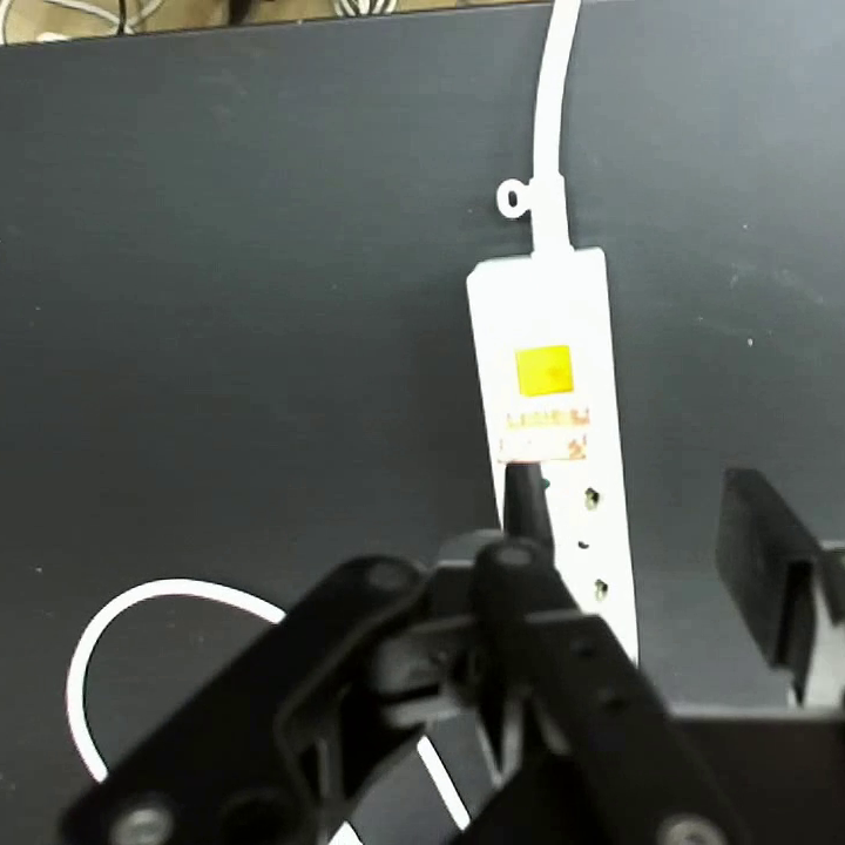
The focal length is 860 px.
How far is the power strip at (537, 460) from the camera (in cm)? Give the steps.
Actual span ≈ 5.0 cm
Edges: (492, 465), (621, 453)
Span in pixels = √((621 − 492)² + (465 − 453)²) = 130 px
Distance from the camera = focal length × actual span ÷ span in pixels = 860 × 5.0 ÷ 130 = 33.1 cm
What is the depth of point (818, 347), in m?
0.341
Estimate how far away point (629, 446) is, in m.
0.369
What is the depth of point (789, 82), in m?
0.312
